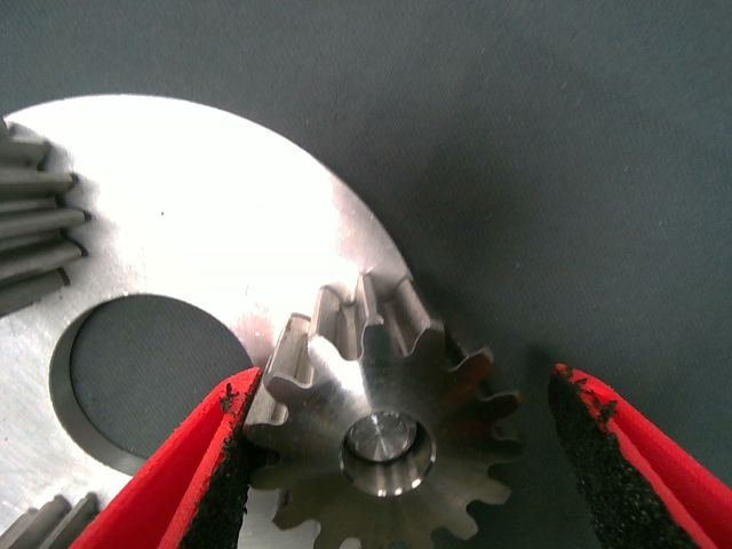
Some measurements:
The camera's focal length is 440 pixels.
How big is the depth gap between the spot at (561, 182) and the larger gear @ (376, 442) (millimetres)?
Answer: 27 mm
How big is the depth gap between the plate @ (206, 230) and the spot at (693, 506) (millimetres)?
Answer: 36 mm
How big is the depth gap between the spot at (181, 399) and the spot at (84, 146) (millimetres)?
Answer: 21 mm
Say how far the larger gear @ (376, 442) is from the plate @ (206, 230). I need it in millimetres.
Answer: 59 mm
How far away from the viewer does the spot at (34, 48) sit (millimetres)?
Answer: 95 mm
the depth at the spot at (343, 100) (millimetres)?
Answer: 101 mm
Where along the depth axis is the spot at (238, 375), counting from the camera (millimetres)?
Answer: 90 mm
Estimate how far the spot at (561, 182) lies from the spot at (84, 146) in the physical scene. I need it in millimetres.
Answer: 111 mm
